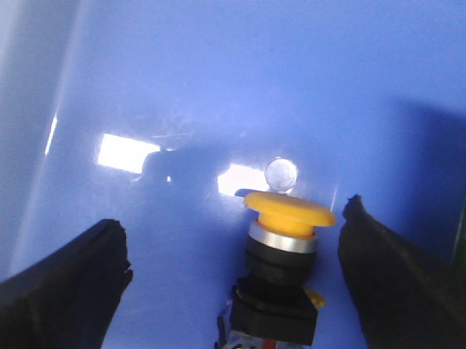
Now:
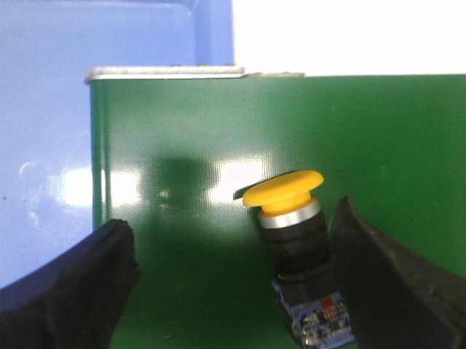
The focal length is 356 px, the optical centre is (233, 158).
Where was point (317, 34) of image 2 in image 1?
out of view
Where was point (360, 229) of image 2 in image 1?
on the gripper
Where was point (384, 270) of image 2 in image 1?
on the gripper
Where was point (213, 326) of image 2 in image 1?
out of view
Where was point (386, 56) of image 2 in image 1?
out of view
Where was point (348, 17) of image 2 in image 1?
out of view
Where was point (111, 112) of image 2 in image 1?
out of view
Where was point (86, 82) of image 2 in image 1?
out of view
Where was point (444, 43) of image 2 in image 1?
out of view
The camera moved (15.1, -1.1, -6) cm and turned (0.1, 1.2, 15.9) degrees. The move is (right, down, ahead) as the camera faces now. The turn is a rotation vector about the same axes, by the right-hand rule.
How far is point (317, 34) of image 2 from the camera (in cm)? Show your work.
Match in image 1: out of view, so can't triangulate
Depth by eye: about 26.4 cm
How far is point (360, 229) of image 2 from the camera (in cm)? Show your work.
Match in image 1: it moves with the camera, so can't triangulate
Depth by eye: about 9.8 cm
